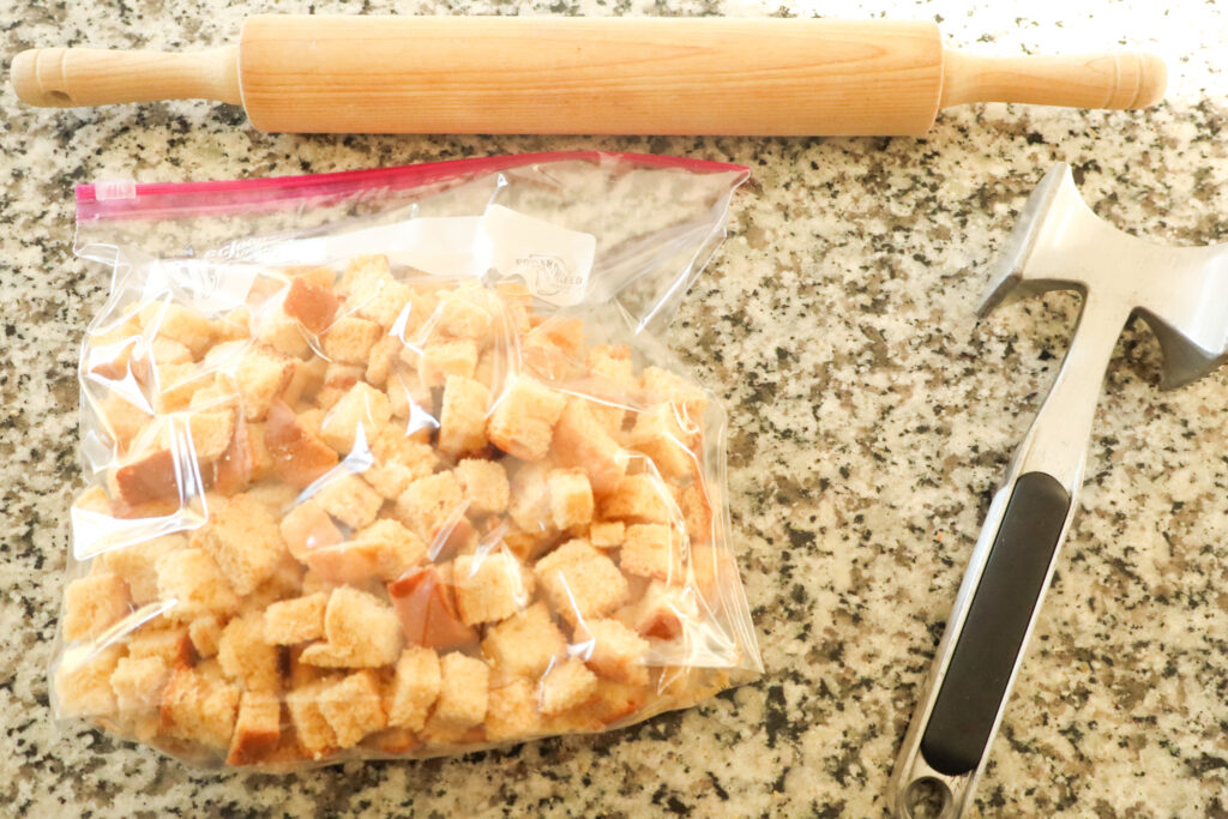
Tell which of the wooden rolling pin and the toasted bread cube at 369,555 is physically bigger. the wooden rolling pin
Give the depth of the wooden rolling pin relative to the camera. roughly 59.1 cm
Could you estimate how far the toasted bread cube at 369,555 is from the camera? roughly 46.3 cm
